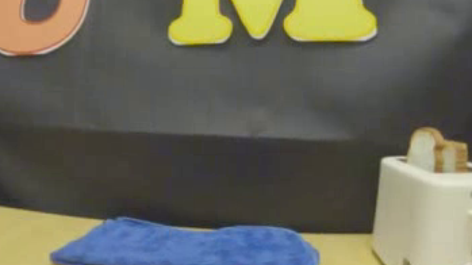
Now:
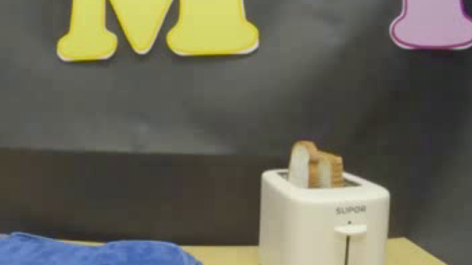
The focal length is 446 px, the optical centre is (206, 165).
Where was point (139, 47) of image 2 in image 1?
[256, 32]
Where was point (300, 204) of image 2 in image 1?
[433, 188]
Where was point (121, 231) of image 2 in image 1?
[231, 217]
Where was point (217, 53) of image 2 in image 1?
[335, 39]
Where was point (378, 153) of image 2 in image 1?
out of view
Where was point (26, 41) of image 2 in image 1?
[134, 24]
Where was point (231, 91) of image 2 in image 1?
[350, 77]
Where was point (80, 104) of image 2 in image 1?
[193, 88]
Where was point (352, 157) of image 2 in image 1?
[470, 145]
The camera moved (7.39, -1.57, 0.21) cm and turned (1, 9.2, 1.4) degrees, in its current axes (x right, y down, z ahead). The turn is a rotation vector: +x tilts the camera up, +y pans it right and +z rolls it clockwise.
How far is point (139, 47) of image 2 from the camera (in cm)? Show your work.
In image 1: (256, 32)
Lens distortion: too large to triangulate
Depth ≈ 72.2 cm
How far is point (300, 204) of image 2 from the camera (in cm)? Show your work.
In image 1: (433, 188)
Lens distortion: too large to triangulate
Depth ≈ 45.9 cm
